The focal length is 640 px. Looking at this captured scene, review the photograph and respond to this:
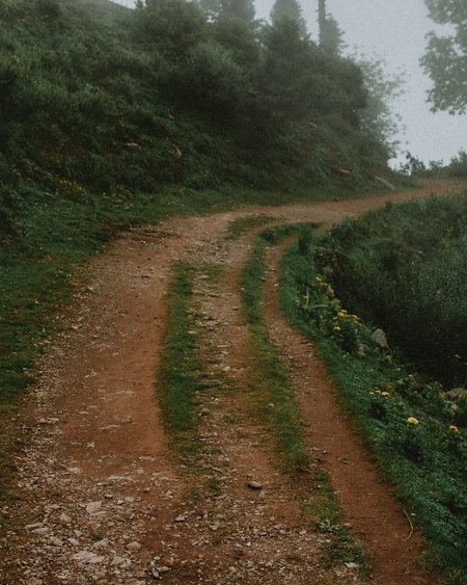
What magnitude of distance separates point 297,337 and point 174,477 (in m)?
4.22

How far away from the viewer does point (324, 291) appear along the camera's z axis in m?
13.0

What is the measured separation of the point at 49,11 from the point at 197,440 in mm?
22365

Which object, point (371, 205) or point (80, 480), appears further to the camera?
point (371, 205)

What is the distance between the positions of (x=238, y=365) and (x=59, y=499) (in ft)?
11.4

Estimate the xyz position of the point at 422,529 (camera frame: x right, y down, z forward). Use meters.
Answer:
(1.57, 1.87, 5.69)

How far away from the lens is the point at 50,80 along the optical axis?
62.8 feet

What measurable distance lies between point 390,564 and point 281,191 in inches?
735

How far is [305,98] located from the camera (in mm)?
24698

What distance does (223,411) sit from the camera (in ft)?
25.5

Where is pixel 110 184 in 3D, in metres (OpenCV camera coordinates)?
(-3.22, -2.90, 16.86)

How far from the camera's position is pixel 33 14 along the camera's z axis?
23789 mm

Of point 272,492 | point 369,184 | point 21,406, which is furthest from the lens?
point 369,184

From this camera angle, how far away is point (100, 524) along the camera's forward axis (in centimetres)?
573

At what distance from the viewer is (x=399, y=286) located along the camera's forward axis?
1326 cm

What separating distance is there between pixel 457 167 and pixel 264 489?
3296 cm

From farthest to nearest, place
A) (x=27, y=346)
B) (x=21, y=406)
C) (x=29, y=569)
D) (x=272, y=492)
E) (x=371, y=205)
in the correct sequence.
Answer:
(x=371, y=205) > (x=27, y=346) > (x=21, y=406) > (x=272, y=492) > (x=29, y=569)

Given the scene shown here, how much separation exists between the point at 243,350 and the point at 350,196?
17.8 metres

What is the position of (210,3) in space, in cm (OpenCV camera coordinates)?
(-213, -2489, 5177)

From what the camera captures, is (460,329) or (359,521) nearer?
(359,521)

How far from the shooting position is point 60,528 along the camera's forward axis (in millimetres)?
5621

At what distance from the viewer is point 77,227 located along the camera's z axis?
14.0 metres

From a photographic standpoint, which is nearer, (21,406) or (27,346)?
(21,406)
